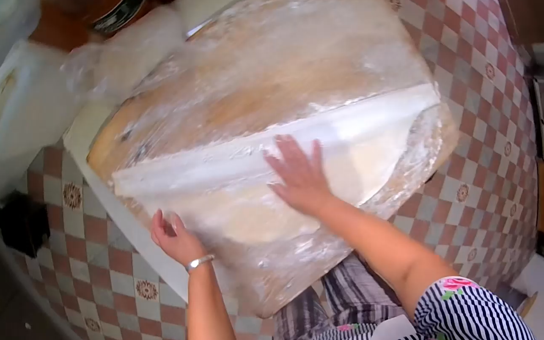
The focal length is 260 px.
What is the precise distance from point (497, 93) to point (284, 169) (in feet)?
5.955

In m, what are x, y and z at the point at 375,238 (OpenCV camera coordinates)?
(0.167, 0.112, 0.388)

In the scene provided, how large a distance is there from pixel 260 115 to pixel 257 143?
55 millimetres

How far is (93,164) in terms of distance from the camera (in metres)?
0.479

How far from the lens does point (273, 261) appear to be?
567 mm

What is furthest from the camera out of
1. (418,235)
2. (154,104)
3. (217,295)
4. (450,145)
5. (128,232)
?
(418,235)

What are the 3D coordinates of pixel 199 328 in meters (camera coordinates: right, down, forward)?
(-0.129, 0.258, 0.363)

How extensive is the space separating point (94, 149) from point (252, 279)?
47.0 centimetres

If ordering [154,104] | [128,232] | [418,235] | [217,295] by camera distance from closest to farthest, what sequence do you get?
[217,295]
[154,104]
[128,232]
[418,235]

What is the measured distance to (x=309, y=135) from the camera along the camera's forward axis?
50.0 centimetres

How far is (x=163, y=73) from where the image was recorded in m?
0.442

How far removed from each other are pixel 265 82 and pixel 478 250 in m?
2.077

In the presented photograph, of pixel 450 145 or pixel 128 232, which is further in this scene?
pixel 450 145

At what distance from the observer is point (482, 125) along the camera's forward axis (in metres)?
1.249

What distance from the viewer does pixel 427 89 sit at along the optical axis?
0.528 meters

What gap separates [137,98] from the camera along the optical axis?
452 mm

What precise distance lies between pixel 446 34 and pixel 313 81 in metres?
1.248

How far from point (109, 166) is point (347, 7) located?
0.610 m

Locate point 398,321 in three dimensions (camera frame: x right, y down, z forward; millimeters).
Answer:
(139, 172, 233)

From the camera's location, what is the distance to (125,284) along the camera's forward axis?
3.614 feet

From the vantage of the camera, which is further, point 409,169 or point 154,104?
point 409,169

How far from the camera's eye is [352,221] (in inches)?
17.15
